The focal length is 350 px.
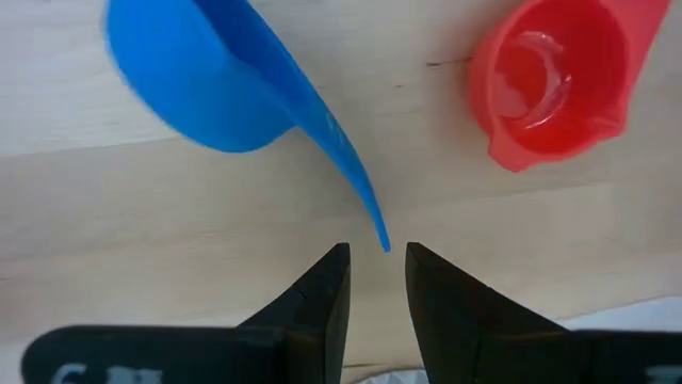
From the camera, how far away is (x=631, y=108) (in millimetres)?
175

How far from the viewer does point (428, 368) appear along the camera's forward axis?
84 mm

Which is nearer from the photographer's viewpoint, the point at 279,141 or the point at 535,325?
the point at 535,325

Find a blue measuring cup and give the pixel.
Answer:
[203,91]

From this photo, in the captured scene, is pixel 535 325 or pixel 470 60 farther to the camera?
pixel 470 60

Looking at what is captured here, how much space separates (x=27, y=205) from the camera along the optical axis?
0.496 feet

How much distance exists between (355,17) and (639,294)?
0.25m

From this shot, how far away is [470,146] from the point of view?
171 mm

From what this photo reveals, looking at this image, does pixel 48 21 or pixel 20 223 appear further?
pixel 20 223

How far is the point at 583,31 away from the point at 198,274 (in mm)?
199

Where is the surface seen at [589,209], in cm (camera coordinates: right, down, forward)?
(14.0, 0.8, 19.5)

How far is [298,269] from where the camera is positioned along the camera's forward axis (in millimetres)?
182

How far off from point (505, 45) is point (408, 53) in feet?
0.13

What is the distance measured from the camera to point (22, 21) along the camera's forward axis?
0.13 meters

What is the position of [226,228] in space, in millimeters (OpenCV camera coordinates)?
(-58, 16, 169)

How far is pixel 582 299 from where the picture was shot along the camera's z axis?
0.22 m

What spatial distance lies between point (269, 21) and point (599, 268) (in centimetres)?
23.3

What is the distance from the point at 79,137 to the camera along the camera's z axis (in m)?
0.14
